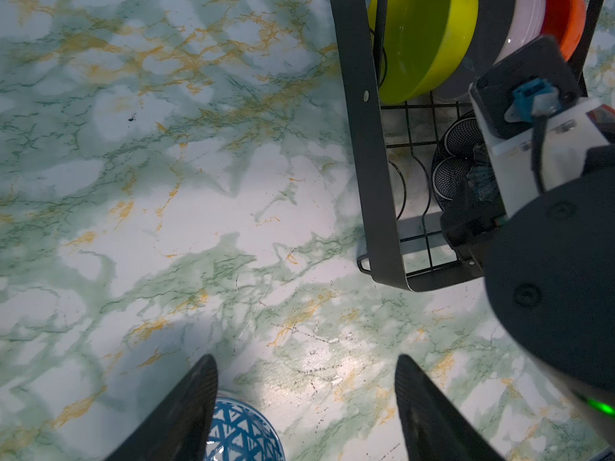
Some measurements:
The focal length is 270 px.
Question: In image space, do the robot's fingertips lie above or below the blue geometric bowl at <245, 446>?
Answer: above

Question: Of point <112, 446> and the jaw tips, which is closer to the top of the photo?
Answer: the jaw tips

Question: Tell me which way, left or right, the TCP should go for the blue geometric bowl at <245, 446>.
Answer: left

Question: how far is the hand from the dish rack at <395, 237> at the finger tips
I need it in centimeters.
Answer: 14.0

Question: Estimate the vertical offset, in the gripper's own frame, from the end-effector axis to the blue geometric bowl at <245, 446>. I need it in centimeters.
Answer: down by 16.3

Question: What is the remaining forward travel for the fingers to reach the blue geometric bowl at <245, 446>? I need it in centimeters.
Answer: 5.2

